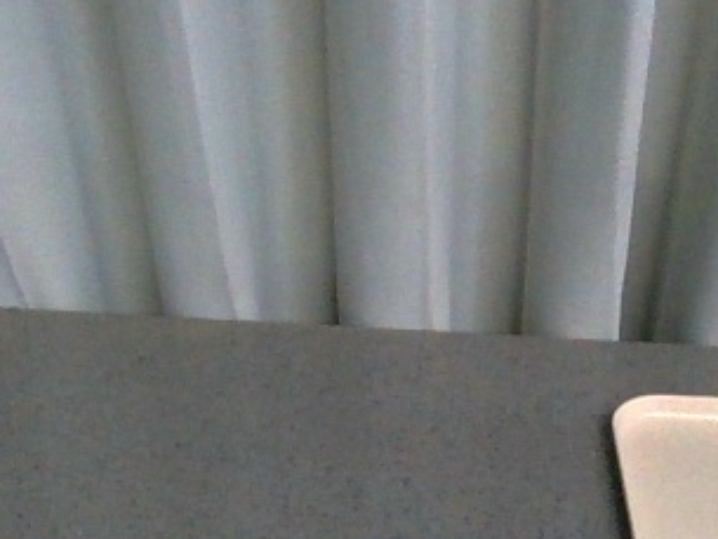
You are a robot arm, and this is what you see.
Is the point at (22, 358) in front of the point at (175, 507), as seen from the camera? Answer: No
Give me the direct distance from the point at (293, 196) to the point at (22, 358). Answer: 21.3 cm
The point at (406, 417) — depth? Answer: 56.3 cm
The point at (34, 403) vs the point at (135, 264): is the first one nearer the camera? Answer: Yes
Give me the range from the camera to the point at (293, 196). Answer: 66.2 cm
How far is the point at (507, 366) from where the picture was taken? Answer: 62.2 cm
how far is it the point at (406, 417) to the point at (135, 264) Answer: 25.1 cm
